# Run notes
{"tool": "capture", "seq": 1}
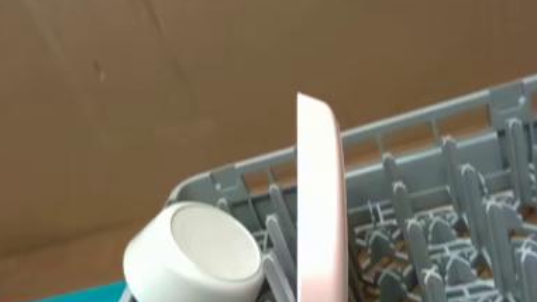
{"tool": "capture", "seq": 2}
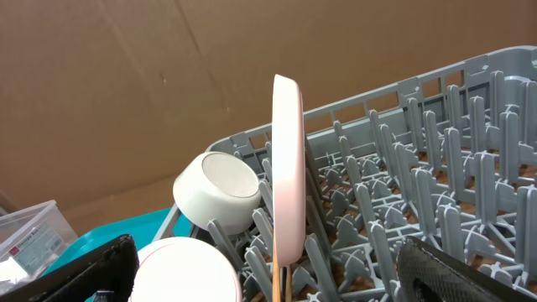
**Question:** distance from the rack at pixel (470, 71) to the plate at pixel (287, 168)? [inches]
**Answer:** about 14.5 inches

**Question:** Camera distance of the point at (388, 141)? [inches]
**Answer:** about 13.4 inches

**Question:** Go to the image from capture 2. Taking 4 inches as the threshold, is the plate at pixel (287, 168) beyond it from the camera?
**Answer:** yes

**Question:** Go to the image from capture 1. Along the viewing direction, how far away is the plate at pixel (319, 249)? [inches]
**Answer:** about 7.8 inches

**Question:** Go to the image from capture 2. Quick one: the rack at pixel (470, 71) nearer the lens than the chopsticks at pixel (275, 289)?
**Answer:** no

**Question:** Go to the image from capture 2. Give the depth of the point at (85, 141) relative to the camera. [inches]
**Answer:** about 26.8 inches

